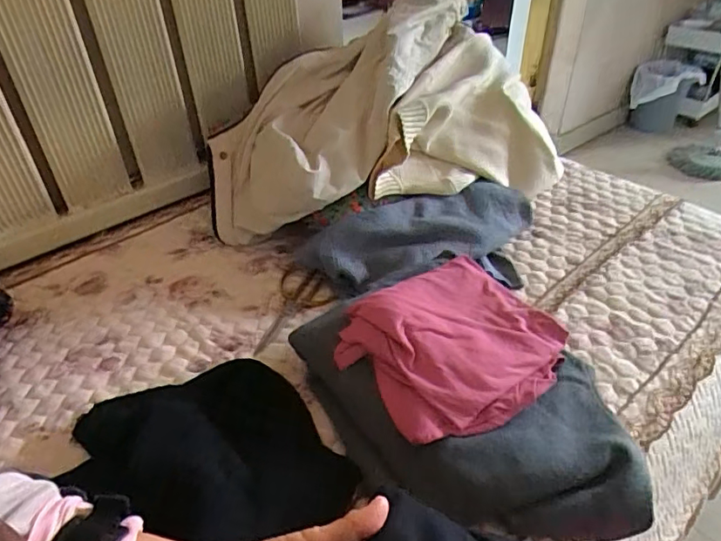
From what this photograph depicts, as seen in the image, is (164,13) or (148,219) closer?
(164,13)

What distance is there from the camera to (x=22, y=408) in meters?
0.597

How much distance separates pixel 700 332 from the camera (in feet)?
2.289

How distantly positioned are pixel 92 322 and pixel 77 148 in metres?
0.265

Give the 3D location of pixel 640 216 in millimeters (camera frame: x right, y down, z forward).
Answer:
(482, -93, 917)

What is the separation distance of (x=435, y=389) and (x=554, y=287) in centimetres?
32.6

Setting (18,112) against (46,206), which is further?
(46,206)

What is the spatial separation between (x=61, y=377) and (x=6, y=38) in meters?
0.438

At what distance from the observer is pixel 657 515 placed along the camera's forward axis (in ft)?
1.875

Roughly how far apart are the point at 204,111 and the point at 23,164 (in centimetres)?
27.2

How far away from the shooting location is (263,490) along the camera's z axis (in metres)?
0.474

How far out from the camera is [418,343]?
550 mm

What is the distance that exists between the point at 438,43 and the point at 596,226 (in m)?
0.413

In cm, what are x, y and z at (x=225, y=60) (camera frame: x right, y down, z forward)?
(-20.8, -32.4, 81.0)

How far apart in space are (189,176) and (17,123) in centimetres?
26.2

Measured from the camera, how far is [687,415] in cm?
60.9

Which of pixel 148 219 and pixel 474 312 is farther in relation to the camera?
pixel 148 219

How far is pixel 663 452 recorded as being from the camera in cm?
57.5

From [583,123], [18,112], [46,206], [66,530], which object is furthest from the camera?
[583,123]

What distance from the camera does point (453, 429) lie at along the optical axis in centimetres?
50.4

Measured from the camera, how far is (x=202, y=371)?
640mm

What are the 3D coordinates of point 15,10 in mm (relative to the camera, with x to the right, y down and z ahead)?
(-438, -329, 663)

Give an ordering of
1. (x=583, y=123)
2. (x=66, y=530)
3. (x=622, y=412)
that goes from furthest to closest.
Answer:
(x=583, y=123) > (x=622, y=412) > (x=66, y=530)
